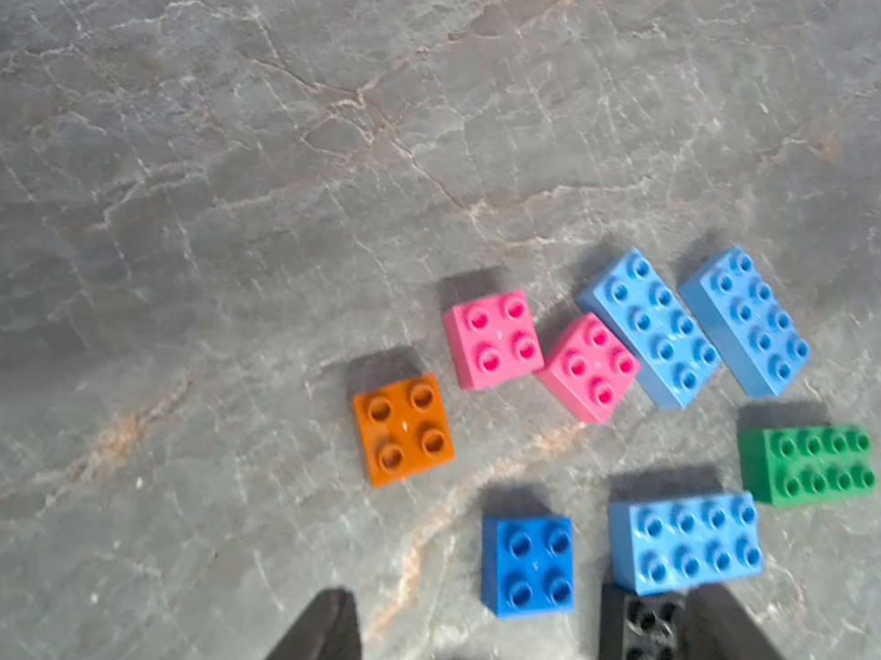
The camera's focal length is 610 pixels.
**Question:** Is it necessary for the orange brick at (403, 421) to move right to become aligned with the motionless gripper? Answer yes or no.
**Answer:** Yes

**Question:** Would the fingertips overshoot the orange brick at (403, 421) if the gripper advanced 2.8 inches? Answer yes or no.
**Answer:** No

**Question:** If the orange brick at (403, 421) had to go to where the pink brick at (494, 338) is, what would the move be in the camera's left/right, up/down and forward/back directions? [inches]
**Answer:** 1.3 inches right, then 1.1 inches up, then 0.7 inches forward

